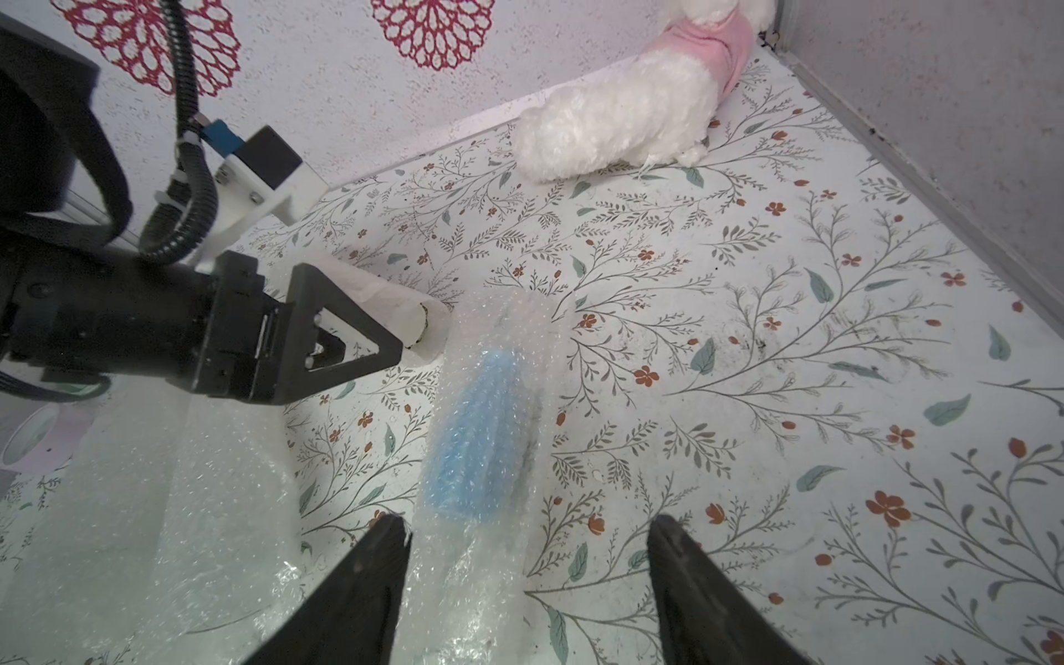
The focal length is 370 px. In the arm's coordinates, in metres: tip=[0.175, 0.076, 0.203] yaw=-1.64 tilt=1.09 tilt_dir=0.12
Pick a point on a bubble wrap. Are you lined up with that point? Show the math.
Bubble wrap: at (482, 469)
Going straight down, the gripper lands at: (627, 575)
Gap right in the image ≈ -0.094 m
Gap up in the image ≈ 0.063 m
Image right, in the arm's axes = (cos(yaw), sin(yaw)) = (cos(-1.64), sin(-1.64)) = (-0.069, -0.998)
Image up, in the arm's axes = (-sin(yaw), cos(yaw)) = (0.998, -0.069)
Move = gap right * image right + gap up * image up = -0.094 * (-0.069, -0.998) + 0.063 * (0.998, -0.069) = (0.069, 0.089) m
Goal = tip + move = (0.175, 0.076) + (0.069, 0.089) = (0.244, 0.165) m
Length of the move = sqrt(0.069^2 + 0.089^2) = 0.113 m
Lined up (within 0.02 m)? 0.113 >= 0.02, so no
